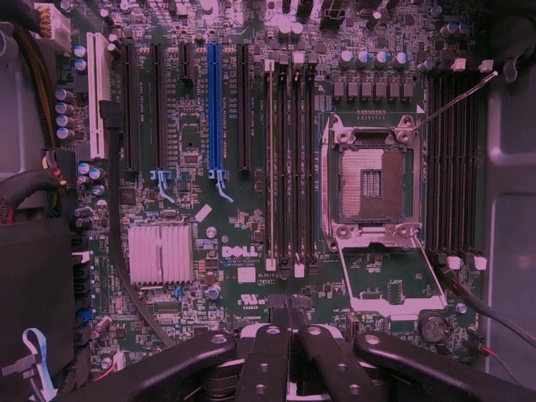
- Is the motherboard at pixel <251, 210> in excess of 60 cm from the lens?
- no
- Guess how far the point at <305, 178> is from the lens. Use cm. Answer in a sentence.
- I'd estimate 24.7 cm.
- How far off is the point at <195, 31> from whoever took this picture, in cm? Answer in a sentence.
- I'd estimate 24.1 cm.
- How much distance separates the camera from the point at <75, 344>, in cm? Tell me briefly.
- 23.4 cm or so.
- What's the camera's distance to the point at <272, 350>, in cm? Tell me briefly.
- 9.5 cm from the camera.
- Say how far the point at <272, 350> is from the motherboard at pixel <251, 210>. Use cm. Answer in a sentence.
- It comes to 16.0 cm.
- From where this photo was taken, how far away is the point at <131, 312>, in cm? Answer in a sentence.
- The camera is 25.1 cm from the point at <131, 312>.
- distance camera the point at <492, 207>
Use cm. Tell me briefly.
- Close to 25.0 cm.
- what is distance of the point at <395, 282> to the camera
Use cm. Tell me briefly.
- Depth: 25.8 cm.
